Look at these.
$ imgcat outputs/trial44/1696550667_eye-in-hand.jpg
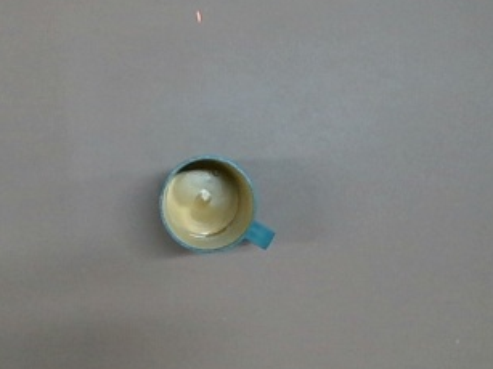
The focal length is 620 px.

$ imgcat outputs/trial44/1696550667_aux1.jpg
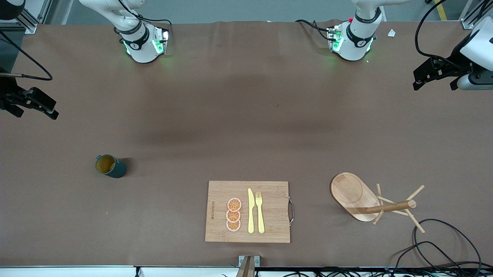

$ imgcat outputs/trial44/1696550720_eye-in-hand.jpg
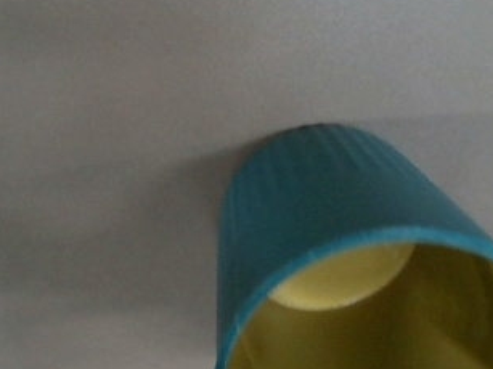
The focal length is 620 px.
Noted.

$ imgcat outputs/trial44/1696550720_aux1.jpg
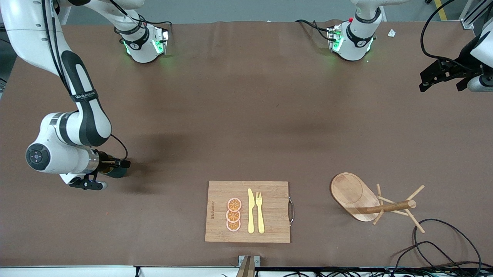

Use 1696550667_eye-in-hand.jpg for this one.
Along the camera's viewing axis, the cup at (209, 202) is 0.620m out.
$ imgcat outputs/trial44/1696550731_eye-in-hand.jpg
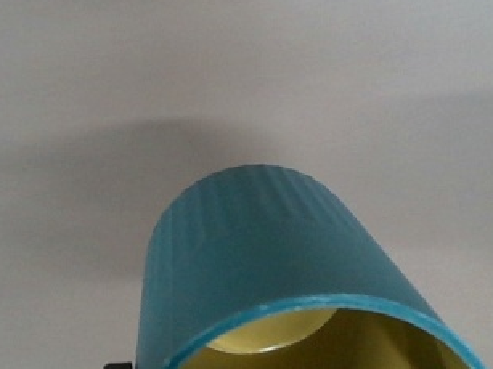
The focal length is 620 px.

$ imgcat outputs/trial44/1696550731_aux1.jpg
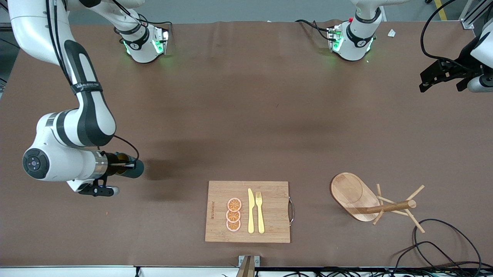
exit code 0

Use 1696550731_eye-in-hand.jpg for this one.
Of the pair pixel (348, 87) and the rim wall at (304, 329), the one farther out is pixel (348, 87).
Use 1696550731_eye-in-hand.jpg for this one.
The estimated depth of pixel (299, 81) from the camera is 0.298m.
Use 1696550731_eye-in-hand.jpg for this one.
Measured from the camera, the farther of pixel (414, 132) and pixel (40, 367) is pixel (40, 367).
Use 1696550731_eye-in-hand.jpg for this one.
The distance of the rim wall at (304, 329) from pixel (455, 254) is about 0.123m.
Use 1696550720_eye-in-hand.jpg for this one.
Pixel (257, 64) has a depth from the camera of 0.210m.
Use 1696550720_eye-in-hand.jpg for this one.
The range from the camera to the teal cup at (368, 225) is 0.147m.
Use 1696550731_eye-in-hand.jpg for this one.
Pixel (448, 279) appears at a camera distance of 0.337m.
